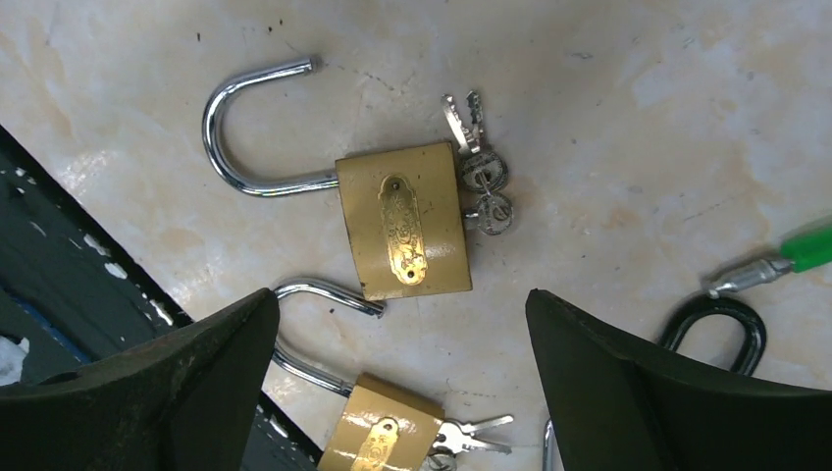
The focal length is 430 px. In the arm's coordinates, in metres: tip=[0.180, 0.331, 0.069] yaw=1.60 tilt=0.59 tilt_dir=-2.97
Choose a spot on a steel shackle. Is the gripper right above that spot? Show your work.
Steel shackle: pixel (298, 285)
Where the gripper would land: (413, 264)
Error right in the picture ≈ -0.059 m
Error up in the picture ≈ -0.019 m
Picture right, in the arm's axes = (cos(yaw), sin(yaw)) = (cos(1.60), sin(1.60)) = (-0.029, 1.000)
Picture up, in the arm's axes = (-sin(yaw), cos(yaw)) = (-1.000, -0.029)
Move = error right × picture right + error up × picture up = -0.059 × (-0.029, 1.000) + (-0.019) × (-1.000, -0.029) = (0.021, -0.058) m
Target = tip + move = (0.180, 0.331) + (0.021, -0.058) = (0.201, 0.273) m
Distance to move = √(0.021² + (-0.058)²) = 0.062 m
Lined up (within 0.02 m)? 0.062 ≥ 0.02, so no
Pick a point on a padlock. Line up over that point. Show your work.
Padlock: pixel (389, 426)
Where the gripper would land: (413, 264)
Error right in the picture ≈ -0.013 m
Error up in the picture ≈ -0.095 m
Picture right, in the arm's axes = (cos(yaw), sin(yaw)) = (cos(1.60), sin(1.60)) = (-0.029, 1.000)
Picture up, in the arm's axes = (-sin(yaw), cos(yaw)) = (-1.000, -0.029)
Move = error right × picture right + error up × picture up = -0.013 × (-0.029, 1.000) + (-0.095) × (-1.000, -0.029) = (0.095, -0.010) m
Target = tip + move = (0.180, 0.331) + (0.095, -0.010) = (0.275, 0.321) m
Distance to move = √(0.095² + (-0.010)²) = 0.096 m
Lined up to begin with (within 0.02 m)? 0.096 ≥ 0.02, so no
